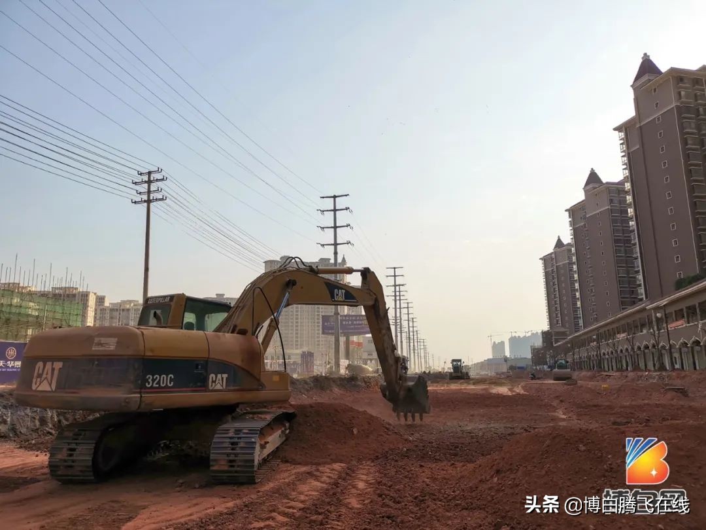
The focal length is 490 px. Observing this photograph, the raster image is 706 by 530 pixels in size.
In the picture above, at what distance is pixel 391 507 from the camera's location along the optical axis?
6027mm

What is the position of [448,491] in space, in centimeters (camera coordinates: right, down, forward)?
(130, 309, 664)

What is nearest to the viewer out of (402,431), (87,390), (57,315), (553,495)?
(553,495)

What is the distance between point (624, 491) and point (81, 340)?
7004 millimetres

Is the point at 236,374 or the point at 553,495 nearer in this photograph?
the point at 553,495

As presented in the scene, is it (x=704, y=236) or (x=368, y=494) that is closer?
(x=368, y=494)

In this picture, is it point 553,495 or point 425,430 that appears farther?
point 425,430

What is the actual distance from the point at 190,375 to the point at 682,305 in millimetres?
62701

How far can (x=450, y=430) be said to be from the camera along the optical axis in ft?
44.5

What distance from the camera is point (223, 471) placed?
706cm

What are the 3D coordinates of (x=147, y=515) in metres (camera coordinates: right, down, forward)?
(-2.48, 3.02, 5.88)

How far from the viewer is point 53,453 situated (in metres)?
7.48

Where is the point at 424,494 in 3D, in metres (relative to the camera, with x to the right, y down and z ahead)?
(0.96, 3.10, 6.56)

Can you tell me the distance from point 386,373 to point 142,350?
6973mm

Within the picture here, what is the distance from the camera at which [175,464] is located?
920 cm

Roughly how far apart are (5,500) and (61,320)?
1491 inches

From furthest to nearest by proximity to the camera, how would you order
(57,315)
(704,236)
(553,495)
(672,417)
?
1. (704,236)
2. (57,315)
3. (672,417)
4. (553,495)

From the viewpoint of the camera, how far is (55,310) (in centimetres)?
4225

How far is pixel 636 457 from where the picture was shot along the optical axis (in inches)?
225

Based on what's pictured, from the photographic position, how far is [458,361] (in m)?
62.0

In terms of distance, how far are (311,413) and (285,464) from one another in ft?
7.39

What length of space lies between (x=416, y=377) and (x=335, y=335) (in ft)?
108

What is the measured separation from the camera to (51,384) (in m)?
6.74
